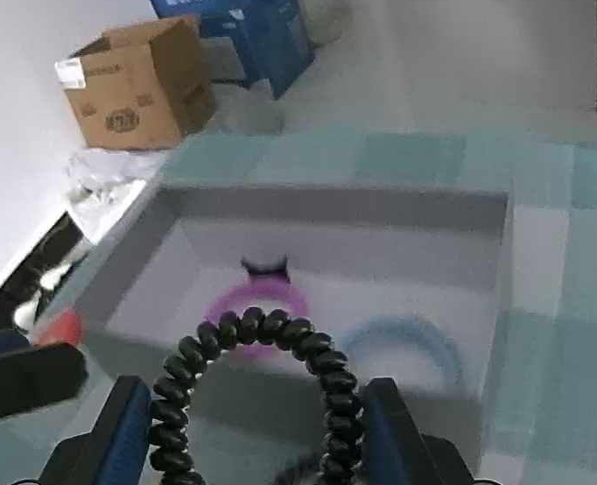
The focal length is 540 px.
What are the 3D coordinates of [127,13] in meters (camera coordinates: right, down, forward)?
(-0.408, -0.560, 1.183)

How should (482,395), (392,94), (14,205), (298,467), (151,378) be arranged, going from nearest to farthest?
(482,395) < (298,467) < (151,378) < (14,205) < (392,94)

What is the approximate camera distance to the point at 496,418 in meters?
0.201

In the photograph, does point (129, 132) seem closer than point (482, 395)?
No

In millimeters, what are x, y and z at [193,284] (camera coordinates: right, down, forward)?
(-60, 24, 305)

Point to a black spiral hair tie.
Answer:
(257, 425)

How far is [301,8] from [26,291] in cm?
100.8

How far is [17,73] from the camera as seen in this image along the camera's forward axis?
968mm

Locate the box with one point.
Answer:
[130,284]

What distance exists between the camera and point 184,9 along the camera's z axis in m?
1.226

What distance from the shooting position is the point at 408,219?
235 mm

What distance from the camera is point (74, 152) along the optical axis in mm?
1093

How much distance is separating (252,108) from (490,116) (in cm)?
51.6

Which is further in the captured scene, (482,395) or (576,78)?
(576,78)

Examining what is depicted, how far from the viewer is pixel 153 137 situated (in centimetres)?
102.2

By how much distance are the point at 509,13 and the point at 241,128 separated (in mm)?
886

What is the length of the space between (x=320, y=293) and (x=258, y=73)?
110.5 centimetres

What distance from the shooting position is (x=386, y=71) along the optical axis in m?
1.297

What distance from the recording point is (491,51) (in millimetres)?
1250
